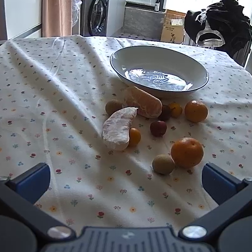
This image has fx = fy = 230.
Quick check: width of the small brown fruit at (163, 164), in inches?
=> Roughly 1.2 in
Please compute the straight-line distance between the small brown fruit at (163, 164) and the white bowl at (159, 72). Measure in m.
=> Roughly 0.272 m
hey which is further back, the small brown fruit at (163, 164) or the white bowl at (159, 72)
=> The white bowl
